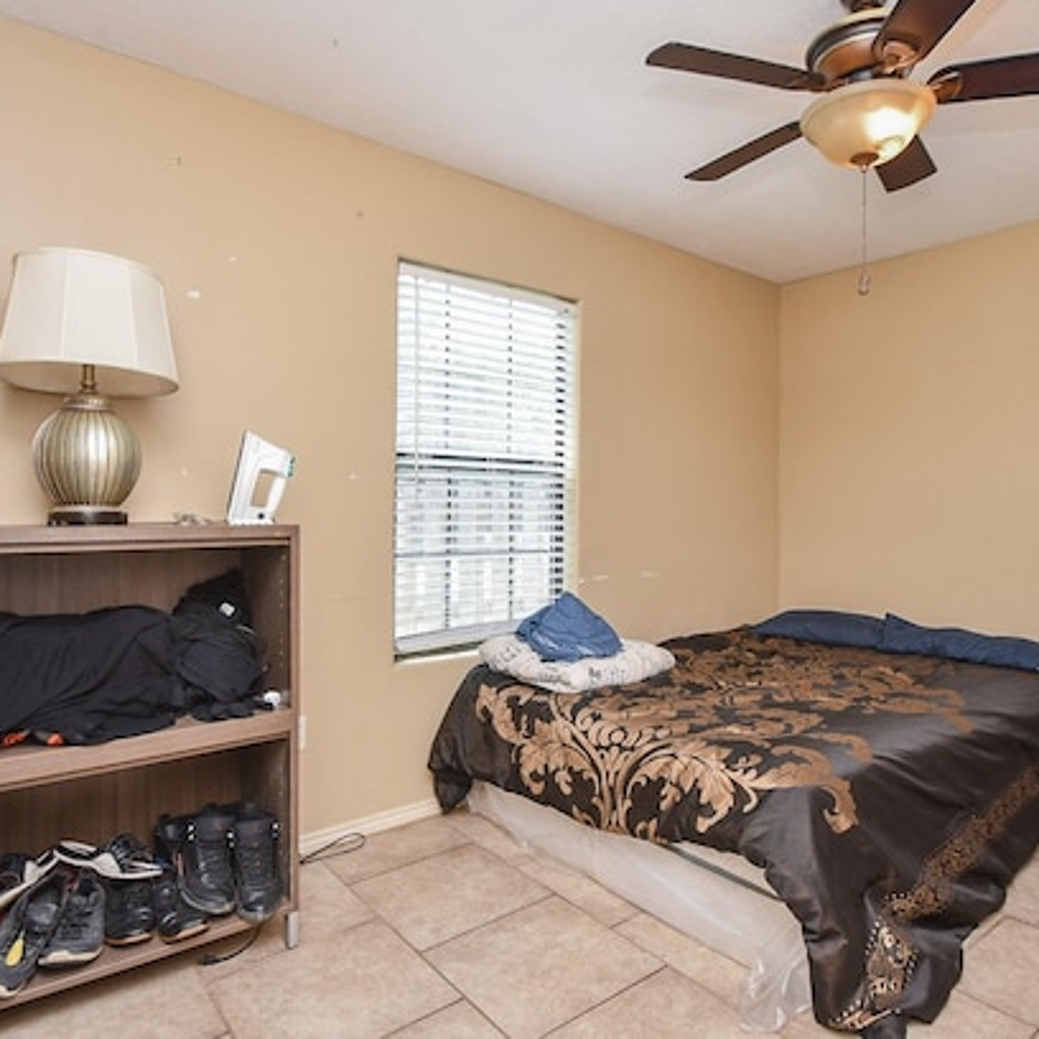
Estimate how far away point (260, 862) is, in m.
1.924
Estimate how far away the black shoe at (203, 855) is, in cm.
191.1
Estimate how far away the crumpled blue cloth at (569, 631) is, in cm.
275.4
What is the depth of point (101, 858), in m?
1.816
